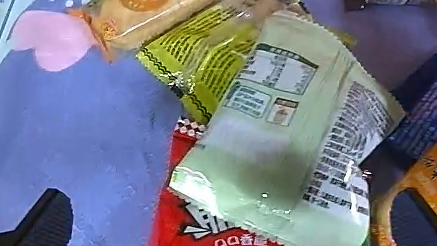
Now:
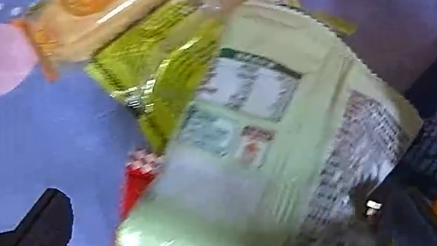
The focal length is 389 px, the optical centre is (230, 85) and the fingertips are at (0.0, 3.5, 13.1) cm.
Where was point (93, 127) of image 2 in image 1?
[141, 103]
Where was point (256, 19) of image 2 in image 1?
[284, 25]
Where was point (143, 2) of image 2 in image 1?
[188, 6]
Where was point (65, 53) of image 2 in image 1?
[120, 41]
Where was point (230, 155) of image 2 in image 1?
[265, 117]
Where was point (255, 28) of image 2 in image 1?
[283, 31]
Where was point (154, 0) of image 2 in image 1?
[197, 6]
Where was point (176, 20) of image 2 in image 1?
[216, 23]
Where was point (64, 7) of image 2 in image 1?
[122, 3]
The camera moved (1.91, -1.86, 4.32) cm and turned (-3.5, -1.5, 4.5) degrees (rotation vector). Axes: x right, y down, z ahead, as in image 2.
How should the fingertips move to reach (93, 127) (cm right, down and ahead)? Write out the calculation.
Match in image 1: (141, 103)
Lens distortion: too large to triangulate
Depth by eye ≈ 16.5 cm
Right of the camera ≈ -6.1 cm
Down from the camera ≈ 1.9 cm
From the fingertips = (right, down, depth) - fingertips = (-6.1, 1.9, 16.5) - (0.0, 3.5, 13.1) = (-6.1, -1.6, 3.4) cm
Would the fingertips close on that exact spot? no
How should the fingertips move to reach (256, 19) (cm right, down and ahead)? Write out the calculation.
Match in image 1: (284, 25)
Lens distortion: small
With the camera's turn undone = (284, 25) rotated by (3.5, 1.5, -4.5) degrees = (289, -4)
Parallax in x = 289 - 256 = 33 px
Pixels from centre = 289 - 230 = 59 px
Depth = (focal length × move right - pixels from centre × move ahead) / parallax = (389 × 1.91 - 59 × 4.32) / 33 = (742.99 - 254.88) / 33 = 488.11 / 33 = 14.8 cm
Right of the camera = (x - centre x) × depth / focal length = (256 - 230) × 14.8 / 389 = 1.0 cm
Down from the camera = (y - centre y) × depth / focal length = (19 - 85) × 14.8 / 389 = -2.5 cm
From the fingertips = (right, down, depth) - fingertips = (1.0, -2.5, 14.8) - (0.0, 3.5, 13.1) = (1.0, -6.0, 1.7) cm
Would the fingertips close on that exact spot? no
